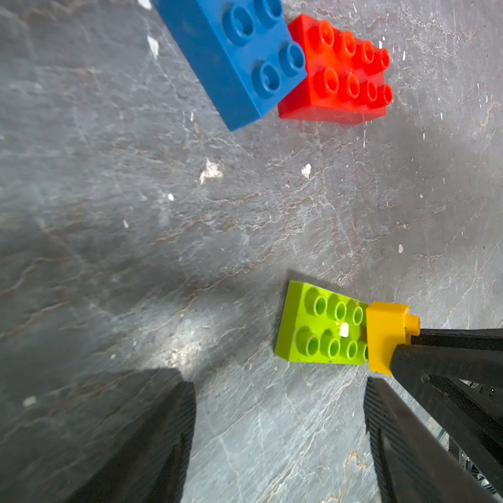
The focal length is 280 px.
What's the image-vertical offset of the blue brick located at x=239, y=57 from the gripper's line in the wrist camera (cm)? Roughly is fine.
up 10 centimeters
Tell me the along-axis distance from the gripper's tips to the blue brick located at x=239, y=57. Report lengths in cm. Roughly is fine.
approx. 4 centimeters
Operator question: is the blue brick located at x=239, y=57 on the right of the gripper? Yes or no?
no
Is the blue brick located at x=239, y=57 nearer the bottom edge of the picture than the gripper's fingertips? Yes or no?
no
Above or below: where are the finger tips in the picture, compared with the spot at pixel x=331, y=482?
above
